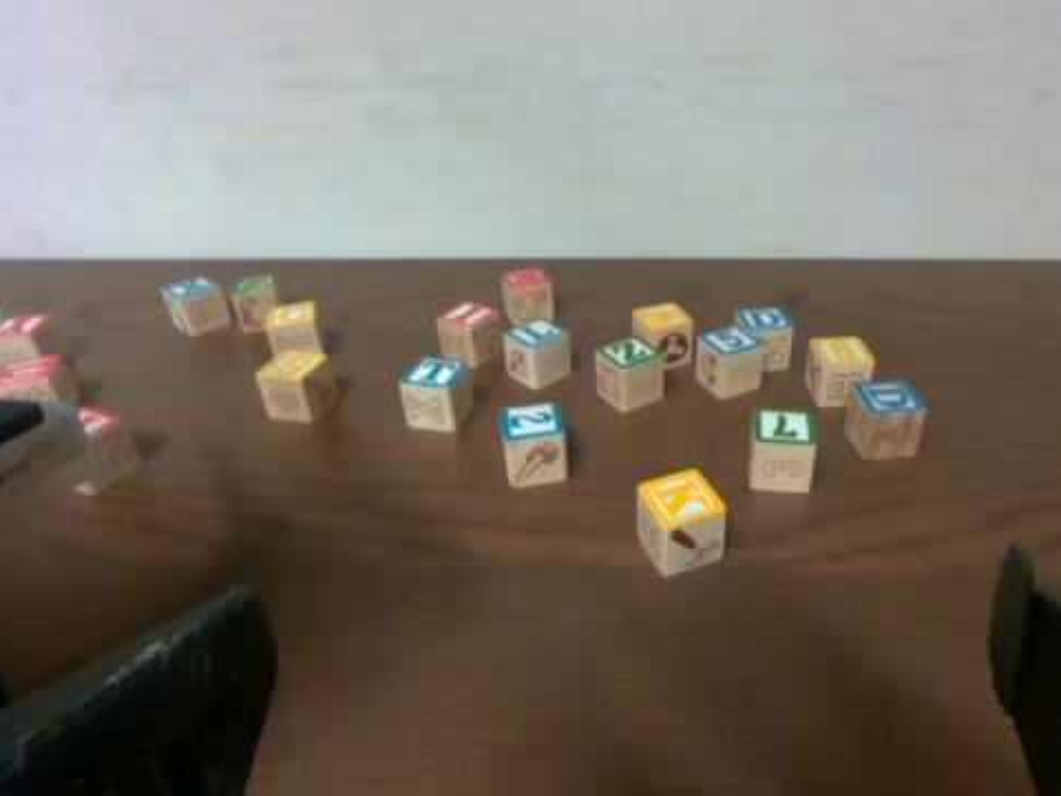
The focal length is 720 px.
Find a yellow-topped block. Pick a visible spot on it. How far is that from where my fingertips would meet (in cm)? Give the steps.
Where the fingertips would meet: pixel (623, 658), depth: about 9.5 cm
Yellow-topped block: pixel (679, 520), depth: about 30.2 cm
Forward = object depth - fingertip depth = 30.2 - 9.5 = 20.7 cm
Right of the fingertips: about 2.3 cm
Down from the fingertips: about 1.8 cm
Straight-line distance = sqrt(forward^2 + right^2 + down^2) = sqrt(20.7^2 + 2.3^2 + 1.8^2) = 20.9 cm
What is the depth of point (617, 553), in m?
0.33
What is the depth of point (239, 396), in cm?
44.1
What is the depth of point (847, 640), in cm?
28.7
